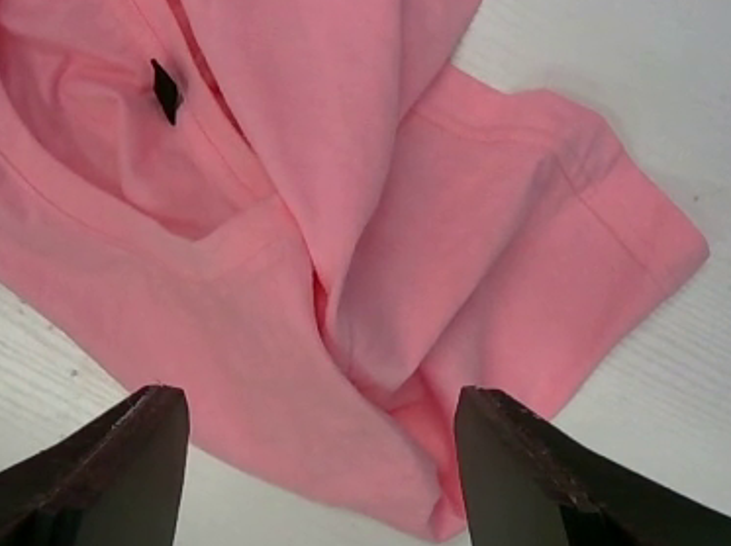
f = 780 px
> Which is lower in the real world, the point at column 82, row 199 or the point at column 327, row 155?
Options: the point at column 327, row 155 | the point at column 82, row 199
the point at column 82, row 199
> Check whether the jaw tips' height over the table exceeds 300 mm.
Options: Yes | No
No
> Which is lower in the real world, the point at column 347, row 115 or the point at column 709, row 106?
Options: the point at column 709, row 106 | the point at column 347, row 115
the point at column 709, row 106
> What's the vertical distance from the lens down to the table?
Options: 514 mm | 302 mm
302 mm
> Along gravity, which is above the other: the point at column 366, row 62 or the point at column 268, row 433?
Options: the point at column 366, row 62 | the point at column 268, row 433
the point at column 366, row 62
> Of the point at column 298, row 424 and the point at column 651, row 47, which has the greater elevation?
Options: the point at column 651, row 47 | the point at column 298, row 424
the point at column 298, row 424
